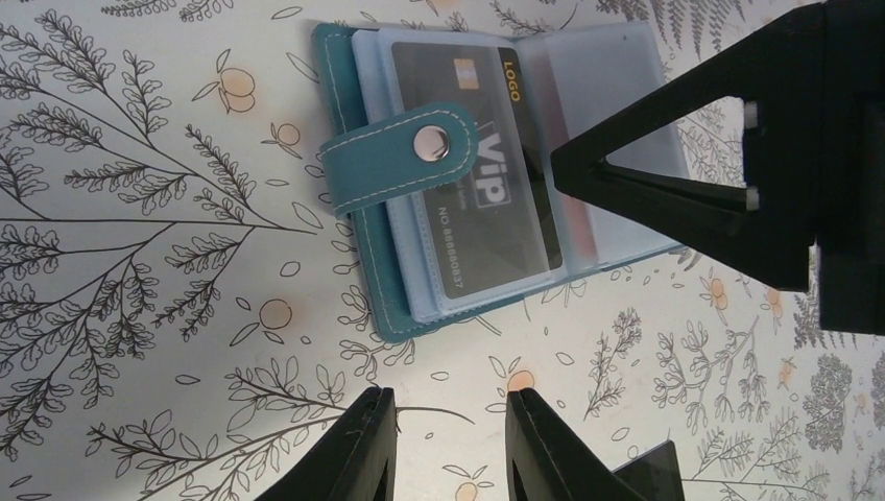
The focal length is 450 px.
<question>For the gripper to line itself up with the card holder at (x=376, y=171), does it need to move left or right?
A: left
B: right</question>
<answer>A</answer>
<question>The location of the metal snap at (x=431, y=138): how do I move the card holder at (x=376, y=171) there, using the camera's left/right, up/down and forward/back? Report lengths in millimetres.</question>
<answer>Right by 15 mm; up by 8 mm; back by 4 mm</answer>
